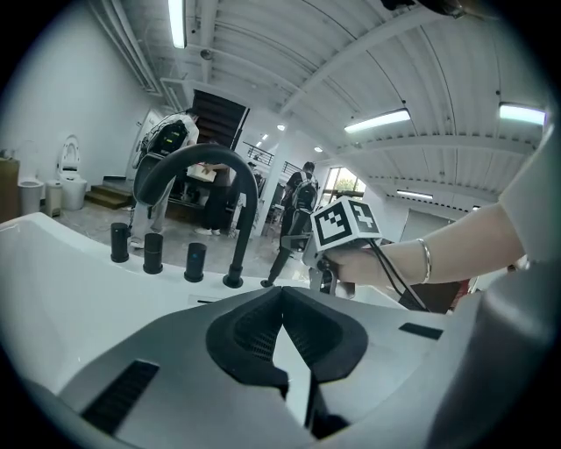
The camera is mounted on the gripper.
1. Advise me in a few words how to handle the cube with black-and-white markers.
Keep its printed faces clean and uncovered.
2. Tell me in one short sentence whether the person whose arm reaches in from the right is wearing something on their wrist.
Yes, there is a shiny bracelet on their wrist.
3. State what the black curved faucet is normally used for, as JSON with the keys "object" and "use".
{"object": "black curved faucet", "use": "dispensing water"}
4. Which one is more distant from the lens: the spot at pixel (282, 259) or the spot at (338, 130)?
the spot at (338, 130)
